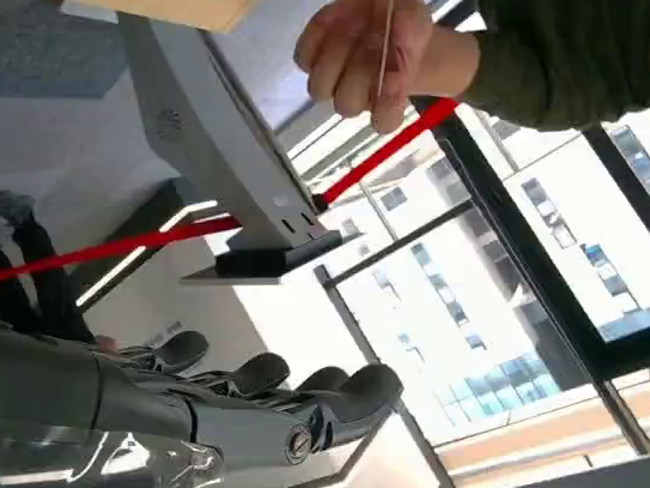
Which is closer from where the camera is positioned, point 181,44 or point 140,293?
point 181,44

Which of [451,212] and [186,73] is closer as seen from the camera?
[186,73]

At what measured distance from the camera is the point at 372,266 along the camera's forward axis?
3951 millimetres

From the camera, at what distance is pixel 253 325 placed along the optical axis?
3146 millimetres

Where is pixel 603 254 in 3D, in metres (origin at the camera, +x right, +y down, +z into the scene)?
(1.632, 0.065, 3.263)

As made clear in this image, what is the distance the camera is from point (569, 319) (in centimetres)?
330.3

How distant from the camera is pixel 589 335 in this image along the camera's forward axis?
329.8 cm

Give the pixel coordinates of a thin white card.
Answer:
(387, 38)

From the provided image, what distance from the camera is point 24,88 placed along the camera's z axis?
1661 mm

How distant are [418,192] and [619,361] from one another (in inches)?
62.77

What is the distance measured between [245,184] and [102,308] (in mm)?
2990

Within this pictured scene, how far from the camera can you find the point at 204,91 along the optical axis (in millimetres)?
1401

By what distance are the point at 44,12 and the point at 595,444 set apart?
12.571 ft

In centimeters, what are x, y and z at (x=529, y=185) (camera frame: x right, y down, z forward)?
(124.9, -36.2, 336.9)

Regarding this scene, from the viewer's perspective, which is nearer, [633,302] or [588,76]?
[588,76]

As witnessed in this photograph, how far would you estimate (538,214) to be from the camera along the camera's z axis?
3.37 meters

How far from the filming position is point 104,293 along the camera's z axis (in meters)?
3.77

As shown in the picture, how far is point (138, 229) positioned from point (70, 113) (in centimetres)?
158.4
